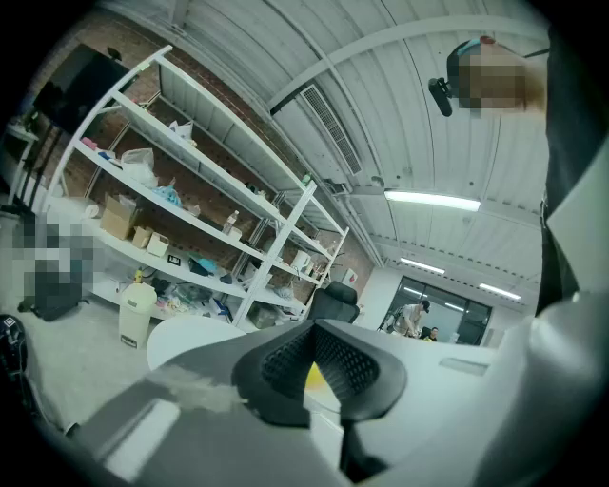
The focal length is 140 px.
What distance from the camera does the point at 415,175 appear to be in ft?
5.133

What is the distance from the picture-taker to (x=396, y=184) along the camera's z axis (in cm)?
189.7

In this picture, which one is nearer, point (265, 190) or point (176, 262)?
point (176, 262)

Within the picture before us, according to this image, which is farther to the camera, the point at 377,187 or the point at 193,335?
the point at 377,187

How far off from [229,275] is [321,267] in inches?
52.09

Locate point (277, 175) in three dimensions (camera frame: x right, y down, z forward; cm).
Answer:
(-33.8, -78.5, 148.2)

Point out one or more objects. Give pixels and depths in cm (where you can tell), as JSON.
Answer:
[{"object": "table", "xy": [190, 333], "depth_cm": 41.1}, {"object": "corn", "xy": [314, 377]}]

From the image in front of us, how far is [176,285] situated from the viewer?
113.0cm

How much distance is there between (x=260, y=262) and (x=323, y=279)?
913mm

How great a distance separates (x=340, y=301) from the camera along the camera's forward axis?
1.438 meters

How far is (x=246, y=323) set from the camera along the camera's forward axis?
147.8 cm

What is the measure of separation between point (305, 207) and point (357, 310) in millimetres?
1445

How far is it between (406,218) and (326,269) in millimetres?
1919

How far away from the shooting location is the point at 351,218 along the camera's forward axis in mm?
2822

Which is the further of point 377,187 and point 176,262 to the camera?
point 377,187

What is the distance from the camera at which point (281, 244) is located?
1.463m

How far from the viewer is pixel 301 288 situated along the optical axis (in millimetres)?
2693

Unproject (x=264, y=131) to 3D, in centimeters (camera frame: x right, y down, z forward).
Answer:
(-57.5, -150.4, 154.9)
